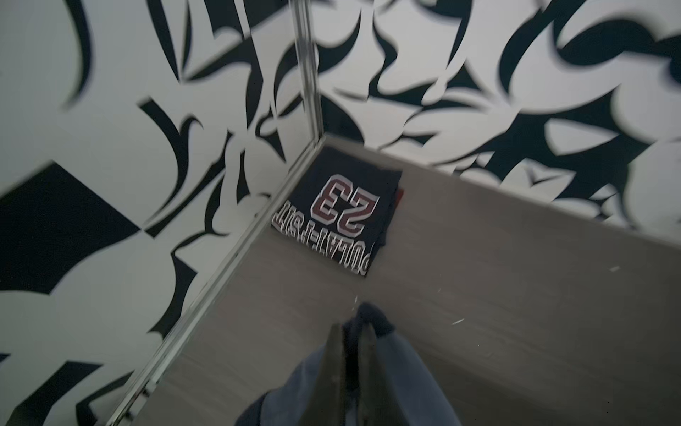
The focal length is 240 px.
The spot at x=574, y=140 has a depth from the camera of 48.7 cm.
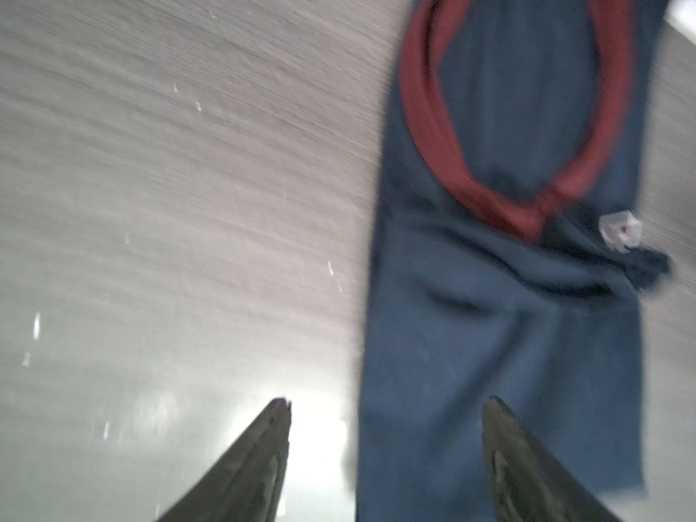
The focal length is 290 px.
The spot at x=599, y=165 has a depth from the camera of 21.2 cm.
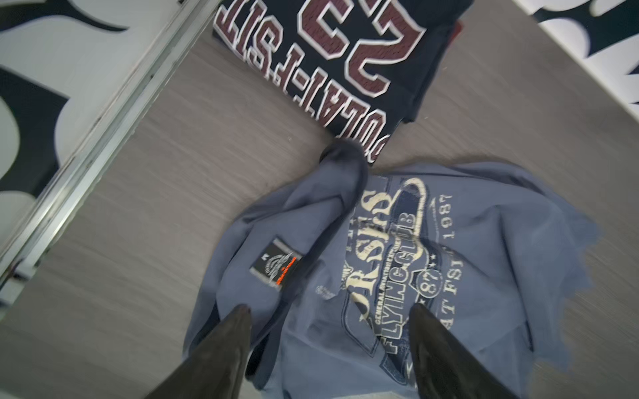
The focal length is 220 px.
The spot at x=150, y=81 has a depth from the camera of 29.1 cm.
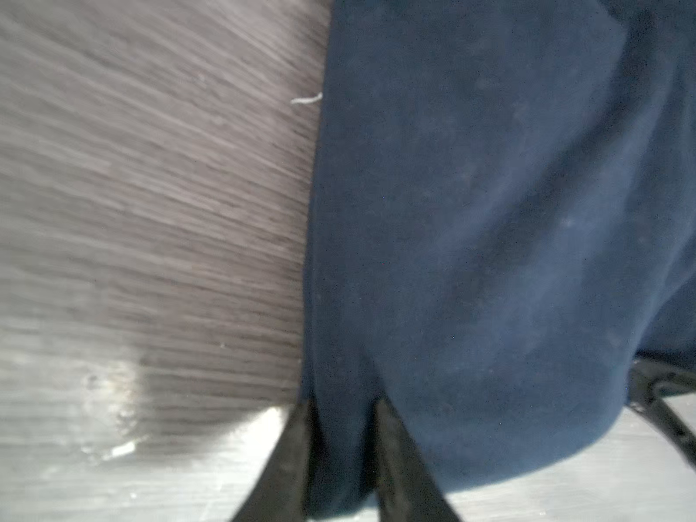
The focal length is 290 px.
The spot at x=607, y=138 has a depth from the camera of 10.2 cm.
